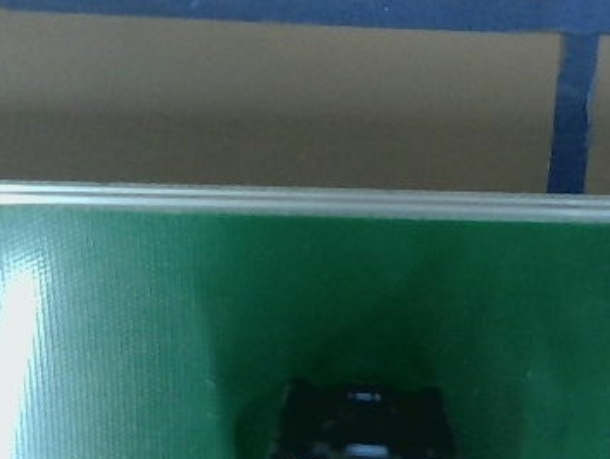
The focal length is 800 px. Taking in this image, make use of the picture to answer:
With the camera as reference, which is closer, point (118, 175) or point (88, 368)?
point (88, 368)

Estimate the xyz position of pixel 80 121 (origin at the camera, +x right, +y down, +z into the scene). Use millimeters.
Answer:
(-59, -28, 215)

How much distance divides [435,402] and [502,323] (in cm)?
1.9

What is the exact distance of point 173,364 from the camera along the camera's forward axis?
0.495 feet

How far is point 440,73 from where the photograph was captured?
209mm

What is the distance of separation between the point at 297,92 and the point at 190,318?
0.274ft

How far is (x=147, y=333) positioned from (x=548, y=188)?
4.61 inches

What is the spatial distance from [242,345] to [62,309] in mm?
33

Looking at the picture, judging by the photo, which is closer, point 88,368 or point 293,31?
point 88,368

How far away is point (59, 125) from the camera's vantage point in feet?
0.708

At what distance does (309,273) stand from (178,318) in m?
0.025

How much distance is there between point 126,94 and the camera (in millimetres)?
214

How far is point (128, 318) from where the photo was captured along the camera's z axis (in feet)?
0.491

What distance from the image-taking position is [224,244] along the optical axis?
0.147m

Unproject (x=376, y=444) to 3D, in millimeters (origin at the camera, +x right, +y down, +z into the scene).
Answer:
(12, 35, 132)

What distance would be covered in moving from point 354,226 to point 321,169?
7.1cm

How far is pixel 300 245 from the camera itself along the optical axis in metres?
0.147

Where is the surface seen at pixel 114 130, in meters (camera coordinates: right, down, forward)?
(-0.050, -0.026, 0.215)

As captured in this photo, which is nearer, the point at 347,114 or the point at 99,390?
the point at 99,390

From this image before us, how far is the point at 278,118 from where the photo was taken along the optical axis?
0.698 ft

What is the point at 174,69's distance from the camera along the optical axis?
0.212m
